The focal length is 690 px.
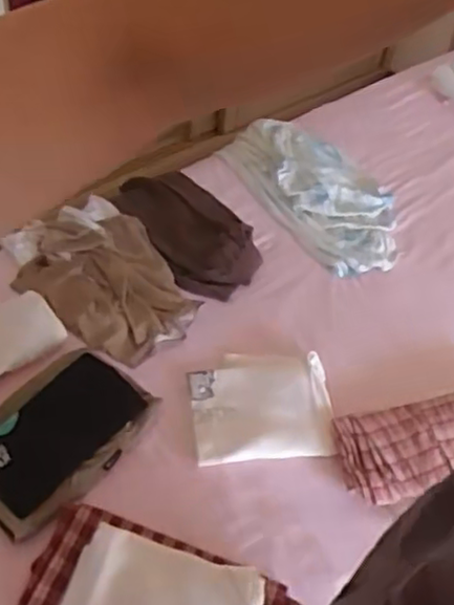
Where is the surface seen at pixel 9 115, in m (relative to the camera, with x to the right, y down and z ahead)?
(-0.081, -0.069, 0.251)

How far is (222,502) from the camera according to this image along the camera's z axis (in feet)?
3.479

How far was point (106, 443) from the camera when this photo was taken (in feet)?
3.523

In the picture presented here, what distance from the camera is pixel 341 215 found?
145.8 cm

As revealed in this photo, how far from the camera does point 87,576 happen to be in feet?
3.099

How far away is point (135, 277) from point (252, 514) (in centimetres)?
47.7

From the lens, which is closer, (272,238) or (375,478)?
(375,478)

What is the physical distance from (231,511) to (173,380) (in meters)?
0.231

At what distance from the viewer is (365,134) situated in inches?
64.93

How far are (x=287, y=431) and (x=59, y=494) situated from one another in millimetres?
359

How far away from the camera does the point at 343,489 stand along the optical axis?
106.6cm

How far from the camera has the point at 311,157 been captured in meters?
1.504

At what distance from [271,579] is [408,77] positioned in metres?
1.344

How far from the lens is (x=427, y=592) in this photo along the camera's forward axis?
56.6cm

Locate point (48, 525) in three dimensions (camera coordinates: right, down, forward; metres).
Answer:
(-0.247, 0.307, 0.991)

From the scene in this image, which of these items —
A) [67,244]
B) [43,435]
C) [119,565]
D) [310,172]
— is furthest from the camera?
[310,172]

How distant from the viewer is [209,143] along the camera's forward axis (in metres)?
2.143

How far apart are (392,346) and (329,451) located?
0.932 feet

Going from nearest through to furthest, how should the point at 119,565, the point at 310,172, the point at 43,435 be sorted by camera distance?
1. the point at 119,565
2. the point at 43,435
3. the point at 310,172

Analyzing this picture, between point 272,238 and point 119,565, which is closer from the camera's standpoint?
point 119,565

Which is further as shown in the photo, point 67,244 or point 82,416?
point 67,244

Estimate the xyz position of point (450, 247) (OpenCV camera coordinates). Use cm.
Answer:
(46.4, -11.4, 141.7)

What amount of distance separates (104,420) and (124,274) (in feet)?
1.006
